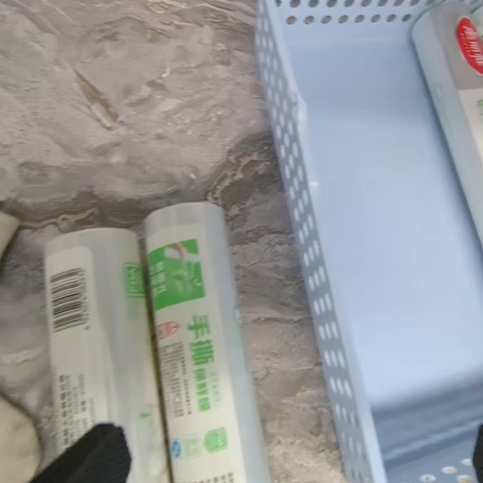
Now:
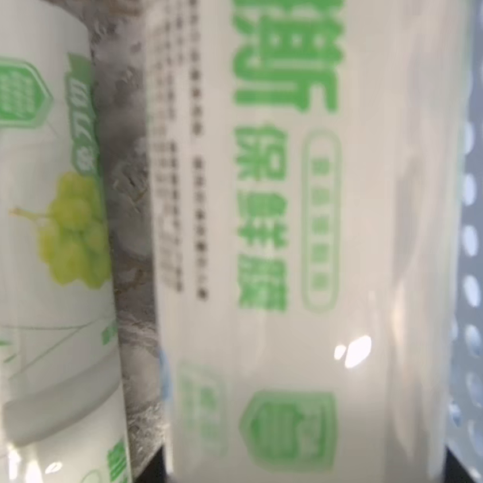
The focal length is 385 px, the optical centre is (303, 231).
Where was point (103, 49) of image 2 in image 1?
hidden
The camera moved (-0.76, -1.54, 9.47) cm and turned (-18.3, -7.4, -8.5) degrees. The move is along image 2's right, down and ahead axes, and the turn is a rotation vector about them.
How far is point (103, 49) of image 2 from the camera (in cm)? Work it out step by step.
Match in image 1: hidden, so can't triangulate
Depth ≈ 15.1 cm
